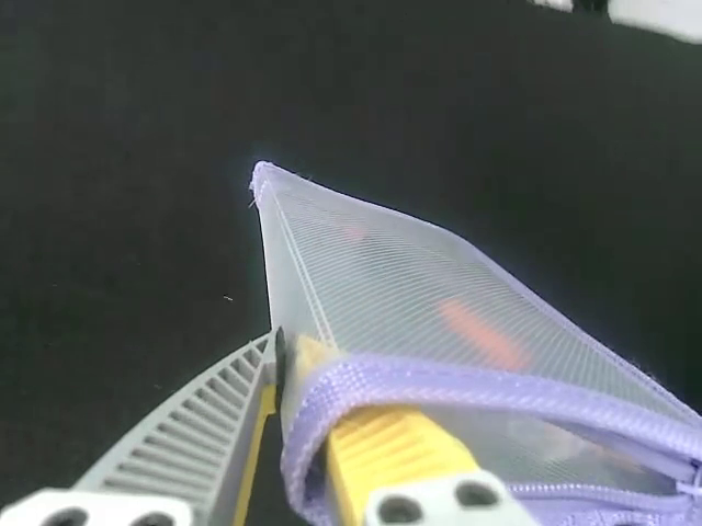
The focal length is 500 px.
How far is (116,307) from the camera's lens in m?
0.278

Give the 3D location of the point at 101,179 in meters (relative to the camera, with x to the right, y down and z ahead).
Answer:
(-0.135, -0.043, 0.284)

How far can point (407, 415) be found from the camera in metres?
0.097

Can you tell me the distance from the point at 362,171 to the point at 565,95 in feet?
0.491

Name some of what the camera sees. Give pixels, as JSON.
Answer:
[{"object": "pouch", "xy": [417, 297]}]

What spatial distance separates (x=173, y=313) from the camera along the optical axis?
283 mm

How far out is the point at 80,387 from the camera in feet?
0.890

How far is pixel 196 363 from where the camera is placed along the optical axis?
28.2cm

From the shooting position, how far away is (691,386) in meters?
0.327

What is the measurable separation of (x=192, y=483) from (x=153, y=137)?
24.9cm

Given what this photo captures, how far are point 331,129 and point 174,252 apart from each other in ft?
0.393

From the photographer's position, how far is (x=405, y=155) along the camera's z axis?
0.314 meters

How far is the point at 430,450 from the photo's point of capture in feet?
0.283

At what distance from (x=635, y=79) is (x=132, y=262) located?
350mm

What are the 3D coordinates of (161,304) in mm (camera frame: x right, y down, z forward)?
(-100, 28, 282)
